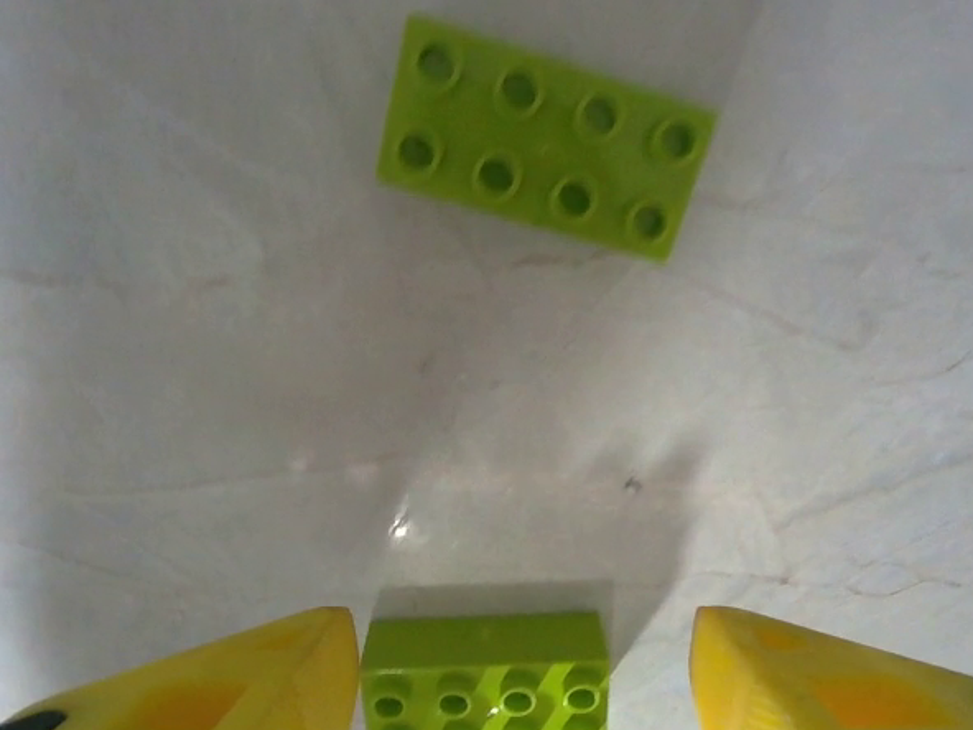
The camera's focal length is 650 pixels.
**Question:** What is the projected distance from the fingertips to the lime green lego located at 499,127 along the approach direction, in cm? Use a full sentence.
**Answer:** The approach depth from the fingertips to the lime green lego located at 499,127 is about 6.7 centimetres.

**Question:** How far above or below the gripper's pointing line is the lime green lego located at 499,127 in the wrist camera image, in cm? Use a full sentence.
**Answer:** The gripper-frame vertical offset from the gripper line to the lime green lego located at 499,127 comes out to 6.5 centimetres up.

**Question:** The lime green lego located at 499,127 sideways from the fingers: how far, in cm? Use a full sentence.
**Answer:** The lateral shift required before the jaws line up with the lime green lego located at 499,127 is 0.4 centimetres to the left.

